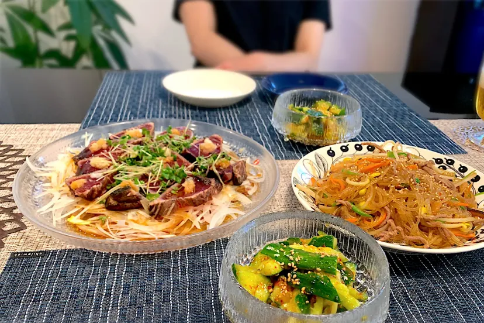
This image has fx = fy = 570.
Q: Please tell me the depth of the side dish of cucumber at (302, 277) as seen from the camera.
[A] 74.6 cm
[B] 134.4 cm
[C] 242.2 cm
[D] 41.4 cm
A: D
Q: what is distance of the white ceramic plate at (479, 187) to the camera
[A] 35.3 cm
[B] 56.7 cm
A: B
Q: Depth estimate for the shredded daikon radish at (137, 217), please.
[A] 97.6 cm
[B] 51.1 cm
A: B
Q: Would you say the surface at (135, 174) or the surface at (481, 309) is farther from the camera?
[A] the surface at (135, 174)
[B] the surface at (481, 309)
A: A
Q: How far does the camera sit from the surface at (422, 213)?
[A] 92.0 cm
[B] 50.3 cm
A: B
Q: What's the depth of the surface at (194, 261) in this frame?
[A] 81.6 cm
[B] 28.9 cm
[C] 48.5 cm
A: C
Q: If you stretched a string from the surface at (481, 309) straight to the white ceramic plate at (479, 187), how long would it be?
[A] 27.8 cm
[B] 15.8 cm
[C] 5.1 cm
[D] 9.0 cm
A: B
